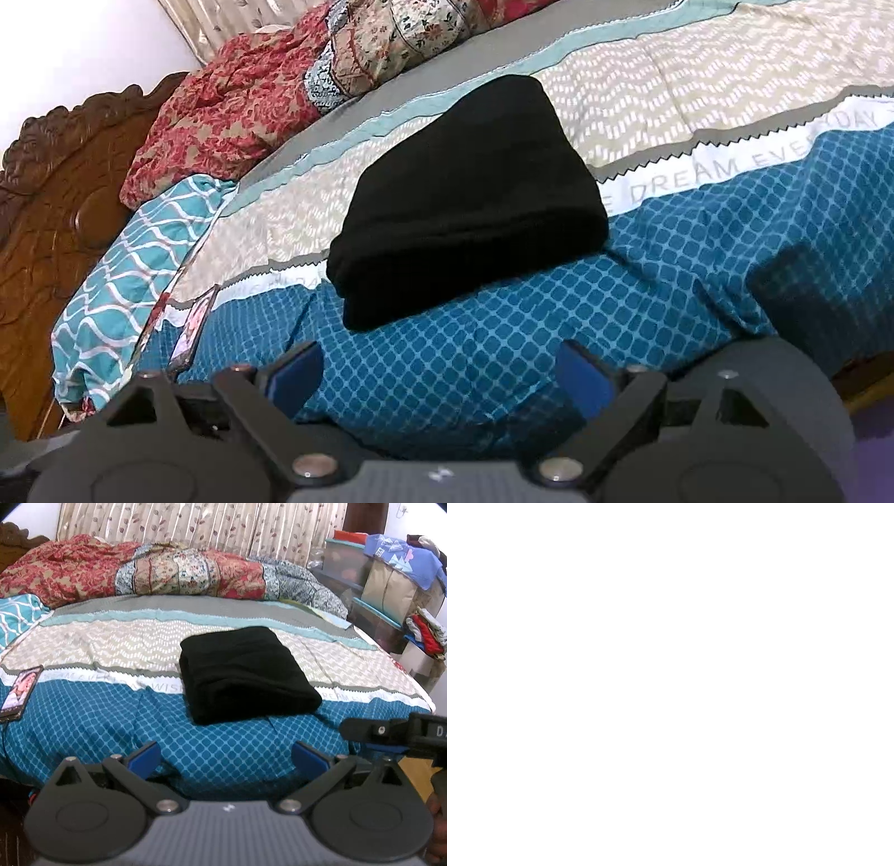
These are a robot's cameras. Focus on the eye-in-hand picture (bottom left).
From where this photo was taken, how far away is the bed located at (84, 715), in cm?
23
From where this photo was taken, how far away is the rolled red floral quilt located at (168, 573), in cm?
69
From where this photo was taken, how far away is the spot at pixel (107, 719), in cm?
24
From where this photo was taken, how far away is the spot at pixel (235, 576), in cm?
76
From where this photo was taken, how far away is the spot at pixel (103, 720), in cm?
24
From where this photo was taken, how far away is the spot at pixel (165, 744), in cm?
24
